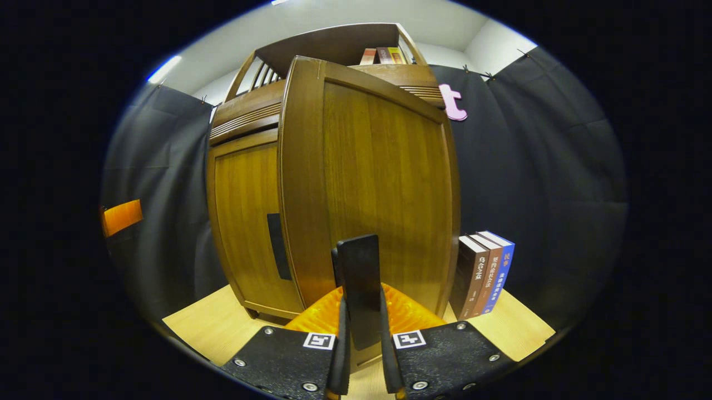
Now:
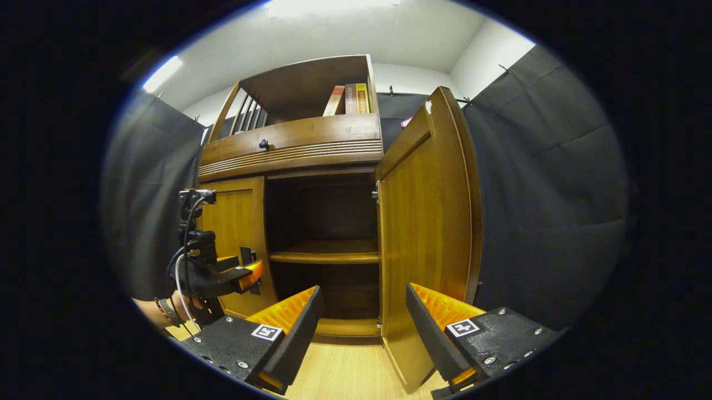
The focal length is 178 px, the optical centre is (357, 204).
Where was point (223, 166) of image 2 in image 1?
[241, 122]
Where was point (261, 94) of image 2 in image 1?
[278, 62]
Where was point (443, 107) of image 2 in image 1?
moved
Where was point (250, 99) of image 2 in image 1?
[266, 67]
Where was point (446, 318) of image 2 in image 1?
on the gripper
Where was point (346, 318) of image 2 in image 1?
hidden
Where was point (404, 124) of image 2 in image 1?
hidden
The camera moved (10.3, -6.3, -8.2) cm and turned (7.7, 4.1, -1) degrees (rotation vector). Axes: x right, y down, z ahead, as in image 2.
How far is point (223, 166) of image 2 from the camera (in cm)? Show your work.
In image 1: (241, 122)
Lens distortion: too large to triangulate
Estimated depth ≈ 41.7 cm
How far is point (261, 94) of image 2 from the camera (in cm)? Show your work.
In image 1: (278, 62)
Lens distortion: too large to triangulate
Estimated depth ≈ 66.6 cm
